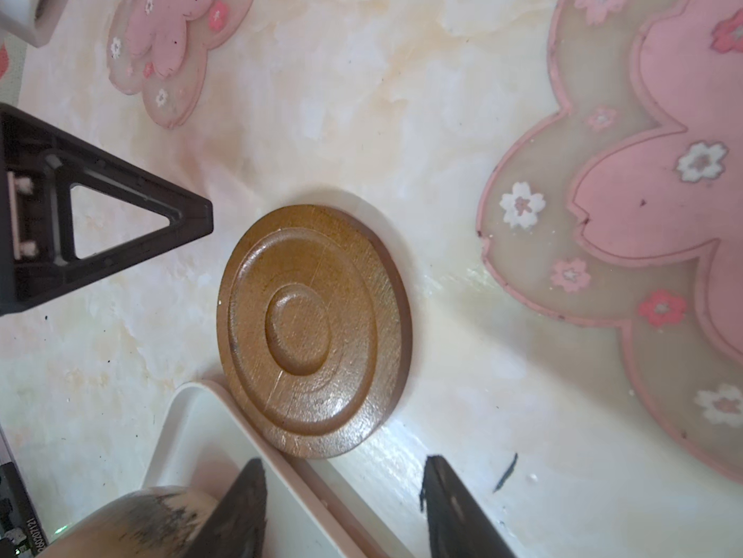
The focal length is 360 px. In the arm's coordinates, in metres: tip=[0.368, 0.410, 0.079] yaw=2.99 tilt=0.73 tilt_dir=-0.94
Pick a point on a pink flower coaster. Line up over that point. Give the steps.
Pink flower coaster: pixel (181, 10)
Going straight down, the gripper lands at: (420, 408)
Offset right in the picture ≈ -0.152 m
Offset up in the picture ≈ 0.209 m
Picture right, in the arm's axes = (cos(yaw), sin(yaw)) = (cos(2.99), sin(2.99)) = (-0.989, 0.151)
Picture up, in the arm's axes = (-sin(yaw), cos(yaw)) = (-0.151, -0.989)
Move = offset right * picture right + offset up * picture up = -0.152 * (-0.989, 0.151) + 0.209 * (-0.151, -0.989) = (0.119, -0.230) m
Target = tip + move = (0.368, 0.410) + (0.119, -0.230) = (0.487, 0.180) m
Length of the move = sqrt(0.119^2 + (-0.230)^2) = 0.259 m
Already lined up (within 0.02 m)? 0.259 >= 0.02, so no
